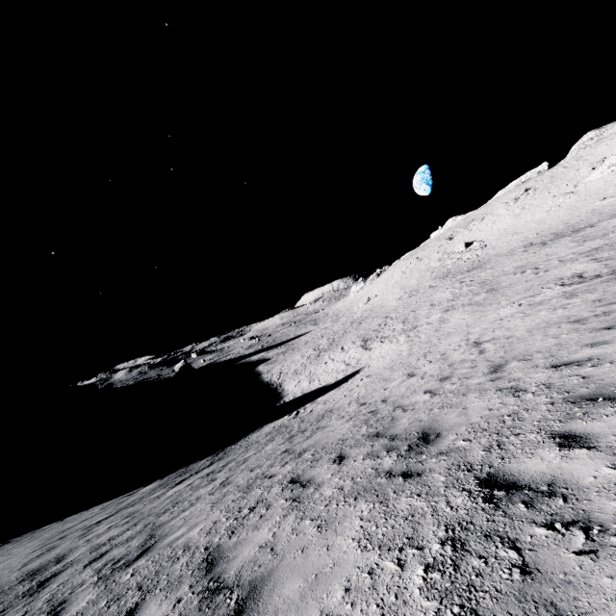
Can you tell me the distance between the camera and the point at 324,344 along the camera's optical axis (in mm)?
46344

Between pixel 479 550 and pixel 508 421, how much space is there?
279 centimetres

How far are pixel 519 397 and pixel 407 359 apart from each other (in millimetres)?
14561

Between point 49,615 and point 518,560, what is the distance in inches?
269

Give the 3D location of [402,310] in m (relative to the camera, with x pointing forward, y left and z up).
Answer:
(39.81, -12.25, -0.31)

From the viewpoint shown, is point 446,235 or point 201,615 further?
point 446,235

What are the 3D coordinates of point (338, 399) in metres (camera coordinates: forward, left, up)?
(18.98, -1.87, -5.67)

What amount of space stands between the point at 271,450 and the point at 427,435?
7.48m

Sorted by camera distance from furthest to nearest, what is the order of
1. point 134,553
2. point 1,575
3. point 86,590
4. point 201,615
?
point 1,575, point 134,553, point 86,590, point 201,615

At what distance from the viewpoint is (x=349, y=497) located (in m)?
4.59

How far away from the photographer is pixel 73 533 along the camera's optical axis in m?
10.9

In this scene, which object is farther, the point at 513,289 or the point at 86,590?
the point at 513,289

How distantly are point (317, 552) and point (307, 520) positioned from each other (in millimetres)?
902

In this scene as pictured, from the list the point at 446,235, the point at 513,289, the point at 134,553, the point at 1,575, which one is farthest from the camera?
the point at 446,235

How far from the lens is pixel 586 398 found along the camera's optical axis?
4.32 m

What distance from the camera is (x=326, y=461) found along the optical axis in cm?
681

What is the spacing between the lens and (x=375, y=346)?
3141 centimetres

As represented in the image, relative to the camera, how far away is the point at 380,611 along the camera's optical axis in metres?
2.43

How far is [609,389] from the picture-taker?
14.0 ft

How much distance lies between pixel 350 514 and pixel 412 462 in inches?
54.7

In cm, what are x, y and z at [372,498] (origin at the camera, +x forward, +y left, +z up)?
(427, -89, -264)

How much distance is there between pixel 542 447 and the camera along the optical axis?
3.69m

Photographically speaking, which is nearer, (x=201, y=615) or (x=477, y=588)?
(x=477, y=588)
